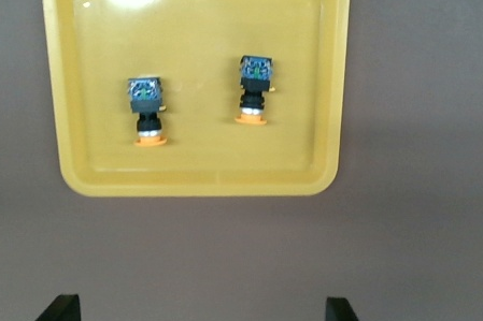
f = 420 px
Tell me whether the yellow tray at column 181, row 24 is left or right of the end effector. Left
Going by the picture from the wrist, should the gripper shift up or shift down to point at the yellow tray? Up
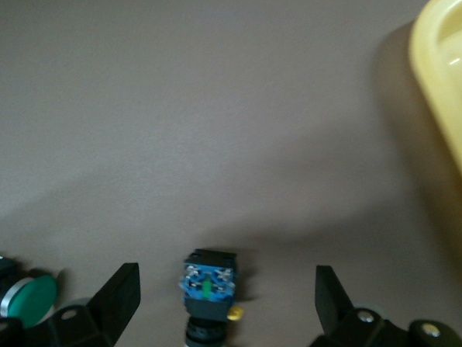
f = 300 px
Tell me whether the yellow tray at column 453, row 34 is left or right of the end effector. Right
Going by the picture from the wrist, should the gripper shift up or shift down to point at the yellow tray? Up
